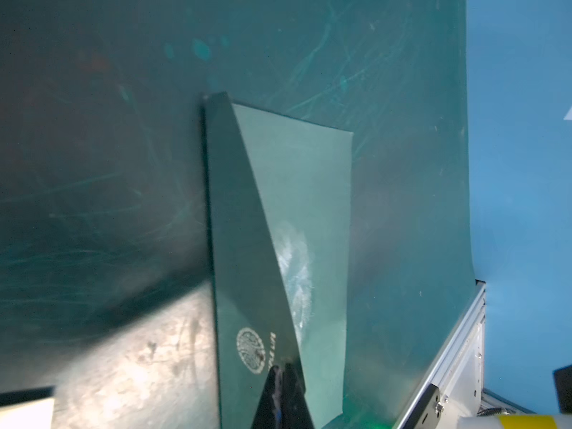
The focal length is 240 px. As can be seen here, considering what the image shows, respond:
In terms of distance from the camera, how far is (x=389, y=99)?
0.684 ft

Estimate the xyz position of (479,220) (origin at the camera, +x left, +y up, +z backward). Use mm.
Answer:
(-296, -10, -372)

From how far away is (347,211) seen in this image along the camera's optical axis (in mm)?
190

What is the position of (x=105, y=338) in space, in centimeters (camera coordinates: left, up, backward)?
(7.8, -5.0, -9.9)

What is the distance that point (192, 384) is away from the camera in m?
0.124

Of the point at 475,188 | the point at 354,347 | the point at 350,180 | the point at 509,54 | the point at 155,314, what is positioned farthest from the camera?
the point at 475,188

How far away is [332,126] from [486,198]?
31.2 centimetres

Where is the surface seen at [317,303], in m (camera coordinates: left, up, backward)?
(-0.023, -0.063, -0.178)

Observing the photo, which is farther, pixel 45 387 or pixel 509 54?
pixel 509 54

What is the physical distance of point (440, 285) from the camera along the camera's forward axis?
1.052 ft

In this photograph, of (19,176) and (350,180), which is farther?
(350,180)

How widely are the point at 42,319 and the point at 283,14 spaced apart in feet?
0.574

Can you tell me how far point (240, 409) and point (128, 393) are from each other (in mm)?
56

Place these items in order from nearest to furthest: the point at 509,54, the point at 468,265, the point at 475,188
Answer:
the point at 509,54
the point at 475,188
the point at 468,265

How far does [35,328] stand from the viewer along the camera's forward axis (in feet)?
0.283

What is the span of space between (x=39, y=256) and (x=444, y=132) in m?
0.347

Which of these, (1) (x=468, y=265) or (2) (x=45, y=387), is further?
(1) (x=468, y=265)

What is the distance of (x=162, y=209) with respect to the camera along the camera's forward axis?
0.360 ft

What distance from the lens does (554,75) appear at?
0.255 meters

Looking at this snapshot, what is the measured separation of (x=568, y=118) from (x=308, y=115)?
30.4cm

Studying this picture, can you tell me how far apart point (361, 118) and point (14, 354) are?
221 millimetres

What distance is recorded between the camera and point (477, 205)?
361 millimetres

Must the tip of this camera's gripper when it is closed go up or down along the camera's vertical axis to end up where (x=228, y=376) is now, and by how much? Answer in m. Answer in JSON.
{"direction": "down", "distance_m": 0.029}

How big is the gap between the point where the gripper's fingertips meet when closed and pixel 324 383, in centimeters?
12.7

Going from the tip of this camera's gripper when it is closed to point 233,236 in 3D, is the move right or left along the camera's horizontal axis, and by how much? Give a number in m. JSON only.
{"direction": "left", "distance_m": 0.024}

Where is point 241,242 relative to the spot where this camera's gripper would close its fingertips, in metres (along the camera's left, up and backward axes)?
(0.019, 0.043, -0.018)

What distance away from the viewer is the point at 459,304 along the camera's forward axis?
0.375 metres
